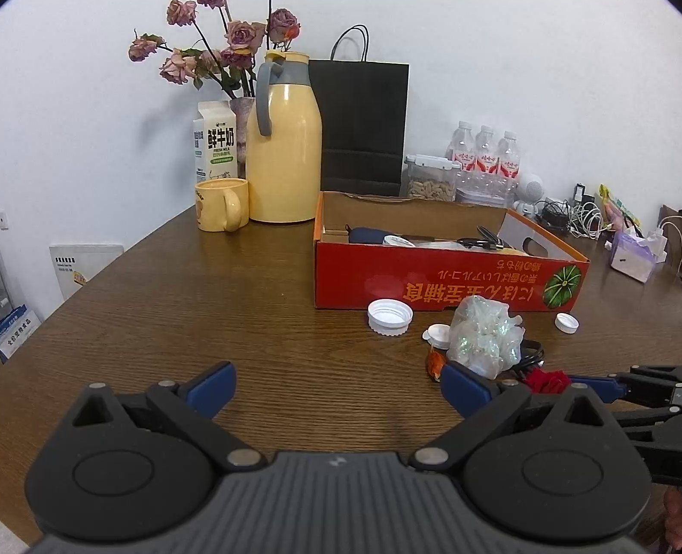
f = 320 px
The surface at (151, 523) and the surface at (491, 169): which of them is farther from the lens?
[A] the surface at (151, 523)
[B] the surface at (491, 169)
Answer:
B
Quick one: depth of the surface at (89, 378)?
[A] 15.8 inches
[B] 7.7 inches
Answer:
B
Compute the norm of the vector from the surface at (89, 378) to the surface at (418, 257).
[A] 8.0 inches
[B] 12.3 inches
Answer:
B
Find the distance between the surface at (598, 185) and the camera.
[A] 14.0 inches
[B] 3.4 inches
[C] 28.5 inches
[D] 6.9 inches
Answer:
C
